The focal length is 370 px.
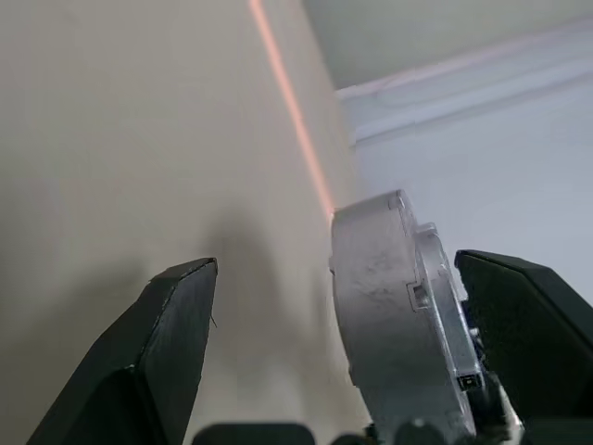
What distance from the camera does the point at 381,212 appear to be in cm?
11.4

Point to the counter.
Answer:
(110,139)

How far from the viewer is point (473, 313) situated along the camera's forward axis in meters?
0.096

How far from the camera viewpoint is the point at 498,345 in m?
0.085

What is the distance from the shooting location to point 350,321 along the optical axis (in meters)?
0.115

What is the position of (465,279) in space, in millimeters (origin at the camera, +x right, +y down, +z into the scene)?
(46, 15, 100)

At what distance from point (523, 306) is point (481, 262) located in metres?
0.020

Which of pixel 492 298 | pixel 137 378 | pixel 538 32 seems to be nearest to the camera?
pixel 137 378

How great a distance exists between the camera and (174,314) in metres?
0.074

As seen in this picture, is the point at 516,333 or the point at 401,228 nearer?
the point at 516,333

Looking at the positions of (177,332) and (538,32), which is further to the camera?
(538,32)

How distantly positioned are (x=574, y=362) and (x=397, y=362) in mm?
54

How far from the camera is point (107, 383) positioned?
5.8 cm

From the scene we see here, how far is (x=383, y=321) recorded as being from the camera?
0.112 m

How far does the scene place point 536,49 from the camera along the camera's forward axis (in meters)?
0.963

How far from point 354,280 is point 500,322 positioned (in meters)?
0.043

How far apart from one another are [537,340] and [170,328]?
0.235 ft

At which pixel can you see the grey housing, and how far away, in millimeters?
[389, 315], 111 millimeters

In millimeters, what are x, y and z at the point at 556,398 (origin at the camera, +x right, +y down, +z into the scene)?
(47, 31, 66)
